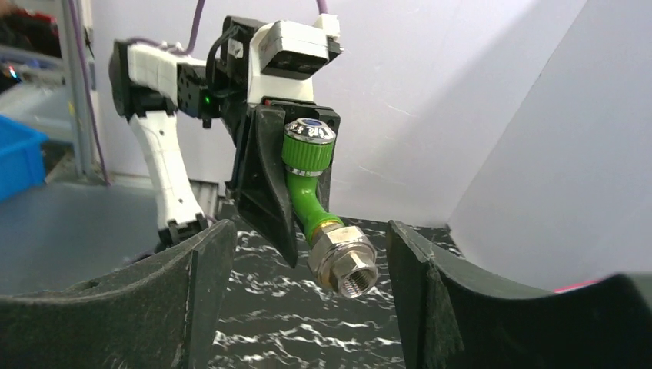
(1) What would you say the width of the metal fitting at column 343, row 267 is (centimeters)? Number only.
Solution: 3.9
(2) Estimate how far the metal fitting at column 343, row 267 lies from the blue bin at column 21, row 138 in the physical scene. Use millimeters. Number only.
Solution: 814
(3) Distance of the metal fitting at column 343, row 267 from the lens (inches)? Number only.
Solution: 7.3
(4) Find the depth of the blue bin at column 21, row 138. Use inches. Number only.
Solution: 26.6
